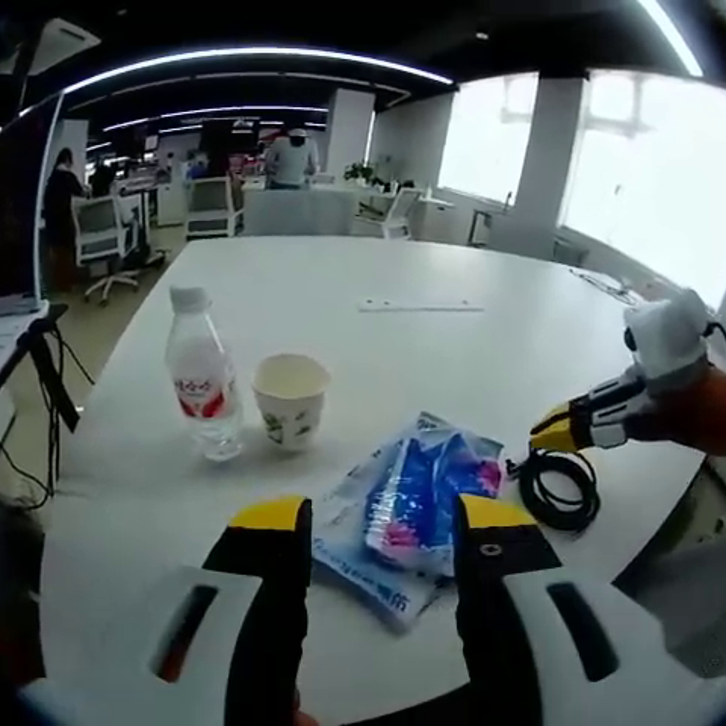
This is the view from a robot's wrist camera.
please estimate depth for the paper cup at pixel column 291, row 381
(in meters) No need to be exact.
Depth: 0.30 meters.
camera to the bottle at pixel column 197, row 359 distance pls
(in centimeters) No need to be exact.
Depth: 21 centimeters.
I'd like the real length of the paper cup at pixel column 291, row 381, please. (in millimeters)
close to 88 millimeters
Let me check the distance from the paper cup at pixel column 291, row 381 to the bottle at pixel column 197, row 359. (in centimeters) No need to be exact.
My estimate is 11 centimeters.
